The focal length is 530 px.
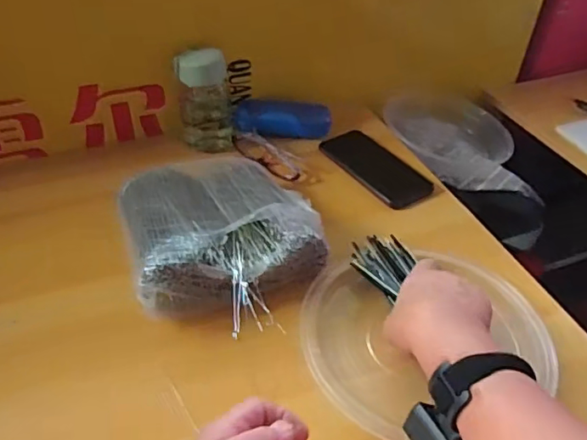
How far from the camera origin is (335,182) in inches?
28.55

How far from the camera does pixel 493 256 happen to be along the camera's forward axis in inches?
25.00

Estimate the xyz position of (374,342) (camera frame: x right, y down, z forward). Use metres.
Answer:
(0.080, 0.123, 0.535)

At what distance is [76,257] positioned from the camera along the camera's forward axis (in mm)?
591

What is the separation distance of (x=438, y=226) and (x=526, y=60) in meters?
0.520

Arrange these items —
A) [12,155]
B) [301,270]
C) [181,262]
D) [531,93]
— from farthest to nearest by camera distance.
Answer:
1. [531,93]
2. [12,155]
3. [301,270]
4. [181,262]

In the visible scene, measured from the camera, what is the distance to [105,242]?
0.610 m

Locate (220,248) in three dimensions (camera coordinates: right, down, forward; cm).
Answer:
(-7.3, 2.8, 52.2)

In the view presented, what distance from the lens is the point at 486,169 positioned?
2.804 feet

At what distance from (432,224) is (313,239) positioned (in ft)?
0.677

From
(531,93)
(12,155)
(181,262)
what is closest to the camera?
(181,262)

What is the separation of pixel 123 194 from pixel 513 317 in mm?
443

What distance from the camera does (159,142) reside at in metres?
0.787

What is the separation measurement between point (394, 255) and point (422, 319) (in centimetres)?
12.3

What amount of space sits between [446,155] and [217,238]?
48.5 centimetres

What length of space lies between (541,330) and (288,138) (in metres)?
0.411

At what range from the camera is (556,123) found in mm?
889

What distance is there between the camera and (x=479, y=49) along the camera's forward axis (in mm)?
996

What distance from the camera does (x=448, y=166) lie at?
33.48 inches

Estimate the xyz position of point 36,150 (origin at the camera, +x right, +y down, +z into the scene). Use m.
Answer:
(-0.372, -0.100, 0.747)

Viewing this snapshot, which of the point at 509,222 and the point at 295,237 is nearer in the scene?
the point at 295,237

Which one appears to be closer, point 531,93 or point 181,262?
point 181,262
